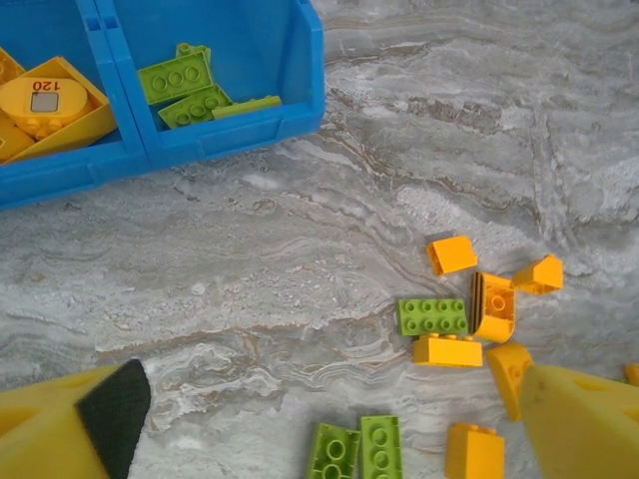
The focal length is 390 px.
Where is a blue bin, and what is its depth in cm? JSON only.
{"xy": [265, 42], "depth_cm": 40.0}
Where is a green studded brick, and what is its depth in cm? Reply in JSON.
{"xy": [422, 316], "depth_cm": 34.7}
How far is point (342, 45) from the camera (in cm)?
45.0
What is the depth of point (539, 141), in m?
0.465
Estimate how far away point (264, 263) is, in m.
0.343
